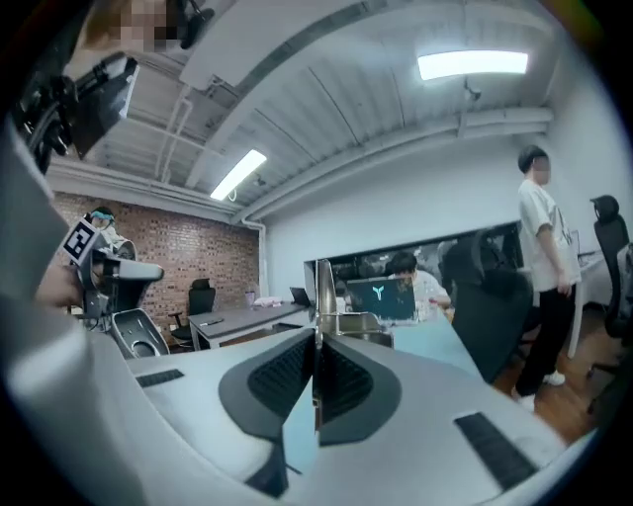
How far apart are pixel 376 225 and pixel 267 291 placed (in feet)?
7.36

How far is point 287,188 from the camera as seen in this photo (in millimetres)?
2082

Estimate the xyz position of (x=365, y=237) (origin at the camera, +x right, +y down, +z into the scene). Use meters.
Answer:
(0.699, -0.193, 2.111)

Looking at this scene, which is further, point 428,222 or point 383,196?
point 383,196

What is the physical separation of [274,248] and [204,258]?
1.32m

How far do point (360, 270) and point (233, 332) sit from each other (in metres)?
1.68

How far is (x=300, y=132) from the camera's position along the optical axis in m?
1.60

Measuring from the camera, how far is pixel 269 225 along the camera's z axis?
315.2 centimetres

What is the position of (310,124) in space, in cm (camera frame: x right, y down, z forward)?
(-8.9, -154.1, 148.8)

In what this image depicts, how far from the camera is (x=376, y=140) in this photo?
1395mm

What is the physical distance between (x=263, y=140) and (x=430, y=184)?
2.29m

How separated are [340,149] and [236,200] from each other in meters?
2.24

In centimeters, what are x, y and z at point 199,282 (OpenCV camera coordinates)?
(-171.8, 45.5, 181.8)

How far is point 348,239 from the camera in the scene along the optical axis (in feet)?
7.35

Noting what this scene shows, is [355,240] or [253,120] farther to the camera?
[355,240]

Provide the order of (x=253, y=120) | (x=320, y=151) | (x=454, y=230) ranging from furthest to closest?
(x=320, y=151), (x=454, y=230), (x=253, y=120)

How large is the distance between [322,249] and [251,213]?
1.56 metres

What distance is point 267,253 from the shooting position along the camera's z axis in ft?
9.92

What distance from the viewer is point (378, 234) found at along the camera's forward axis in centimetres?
201.4

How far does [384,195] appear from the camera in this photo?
198.3cm

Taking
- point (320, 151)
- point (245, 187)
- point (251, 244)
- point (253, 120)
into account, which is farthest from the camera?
point (251, 244)

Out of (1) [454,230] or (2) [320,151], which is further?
(2) [320,151]

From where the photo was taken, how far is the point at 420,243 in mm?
1774
